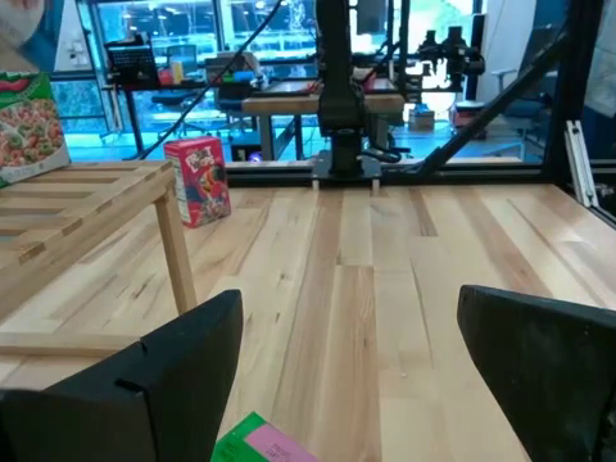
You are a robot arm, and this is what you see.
Q: If you stretched a string from the surface at (112, 28) straight to the surface at (564, 324), how long would it be, in centimetres? Just the number.
A: 492.9
Q: Please determine how far apart the surface at (498, 270) and the surface at (93, 135) are. I need it in centimetres. Just the number.
A: 520.0
Q: Say the depth of the surface at (564, 324). I need it in centimetres. Just the number.
A: 7.1
Q: Which of these two is further from the camera: the surface at (112, 28), the surface at (93, 135)?
A: surface at (93, 135)
Q: What is the distance between the camera and the surface at (498, 270), in centimetres? Just the number.
A: 47.1
Q: If I drew a straight line from the surface at (141, 68) to the surface at (377, 329), how long would it be, in centimetres? Just the number.
A: 423.3
Q: Give me the depth of the surface at (350, 381). I need it in centimetres. Just the number.
A: 32.6
